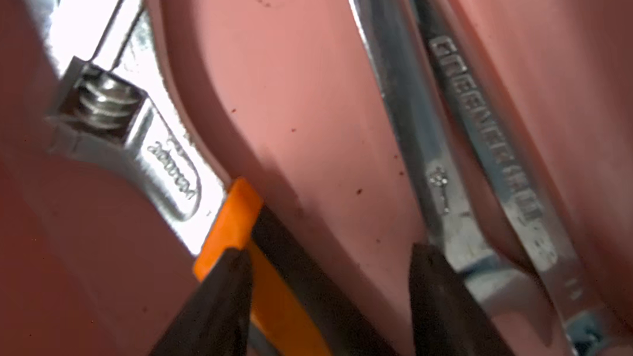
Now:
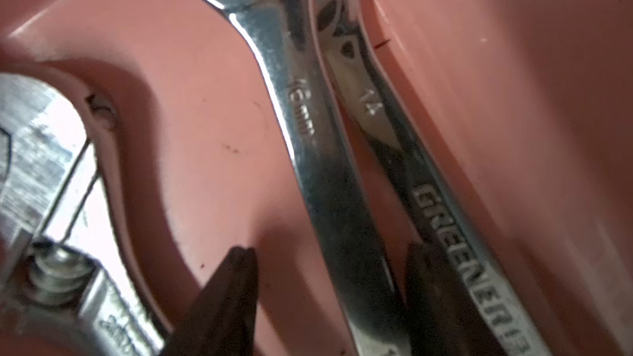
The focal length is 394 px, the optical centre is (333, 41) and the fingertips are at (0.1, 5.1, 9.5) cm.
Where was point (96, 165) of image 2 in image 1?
[141, 0]
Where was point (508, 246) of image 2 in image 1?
[514, 104]
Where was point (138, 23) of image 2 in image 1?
out of view
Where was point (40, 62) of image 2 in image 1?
out of view
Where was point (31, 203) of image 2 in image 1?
[81, 34]
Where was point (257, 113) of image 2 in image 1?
out of view
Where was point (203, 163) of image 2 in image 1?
[238, 16]
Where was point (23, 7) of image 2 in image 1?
out of view
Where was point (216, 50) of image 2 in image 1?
out of view
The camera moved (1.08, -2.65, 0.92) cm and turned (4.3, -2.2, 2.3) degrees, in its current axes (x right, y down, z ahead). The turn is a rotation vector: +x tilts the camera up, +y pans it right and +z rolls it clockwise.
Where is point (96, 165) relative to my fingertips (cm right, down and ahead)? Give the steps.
Same point in image 1: (141, 0)
Lens distortion: small, but non-square pixels can throw off triangulation
Depth ≈ 9.1 cm
Right of the camera ≈ -5.5 cm
Down from the camera ≈ 2.7 cm
Offset = (right, down, depth) - fingertips = (-5.5, 2.7, 9.1) - (0.1, 5.1, 9.5) = (-5.6, -2.4, -0.4) cm
Between the fingers? no
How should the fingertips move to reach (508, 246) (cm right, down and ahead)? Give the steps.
Same point in image 1: (514, 104)
Lens distortion: small
With the camera's turn undone = (514, 104) rotated by (-4.3, 2.2, -2.3) degrees = (539, 128)
Parallax in y = 128 - 246 = -118 px
Pixels from centre = 128 - 41 = 87 px
Depth = (focal length × move down - pixels from centre × move ahead) / parallax = (394 × (-2.65) - 87 × 0.92) / (-118) = (-1044.1 - 80.04) / (-118) = -1124.14 / (-118) = 9.5 cm
Right of the camera ≈ 4.2 cm
Down from the camera ≈ 4.6 cm
Offset = (right, down, depth) - fingertips = (4.2, 4.6, 9.5) - (0.1, 5.1, 9.5) = (4.1, -0.5, 0.0) cm
Between the fingers? maybe
